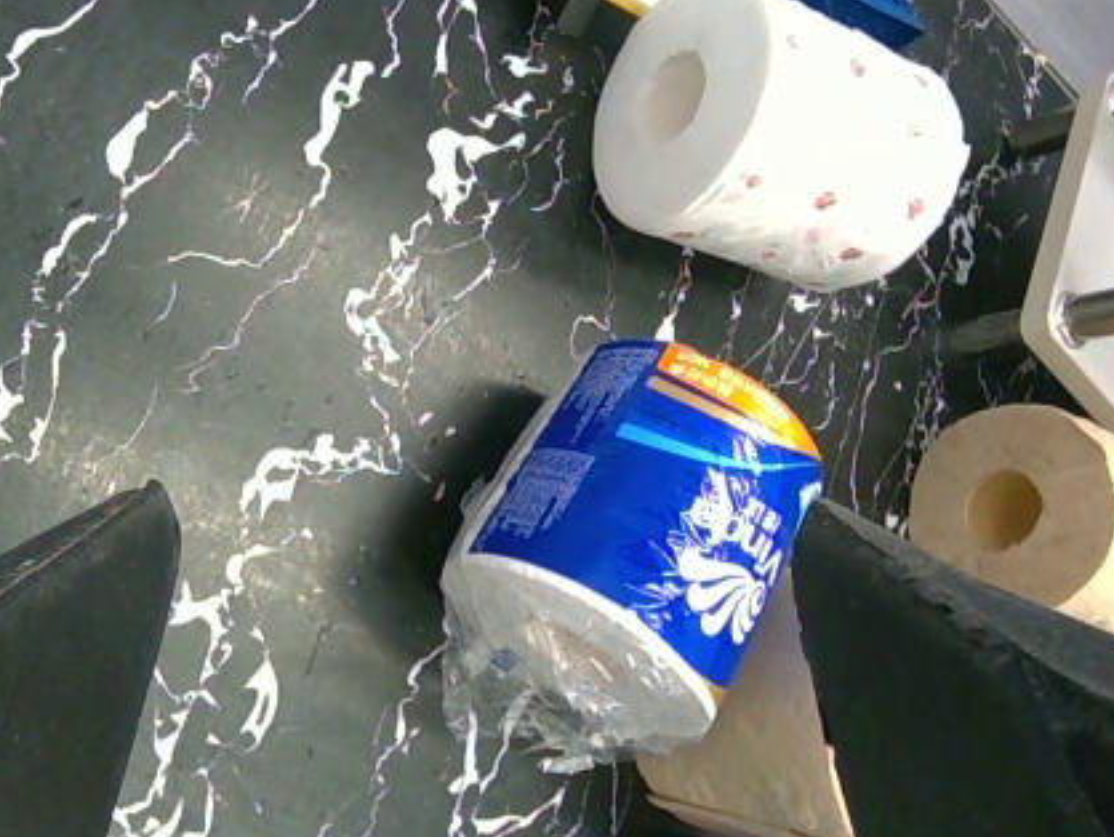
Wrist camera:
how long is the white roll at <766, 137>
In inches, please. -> Around 6.0 in, longest side.
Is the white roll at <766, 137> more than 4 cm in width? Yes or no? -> yes
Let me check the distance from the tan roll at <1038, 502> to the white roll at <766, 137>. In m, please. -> Around 0.245 m, point to point.
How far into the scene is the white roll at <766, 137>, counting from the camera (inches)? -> The white roll at <766, 137> sits about 15.2 in away.
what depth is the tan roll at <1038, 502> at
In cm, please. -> About 49.7 cm from the camera.
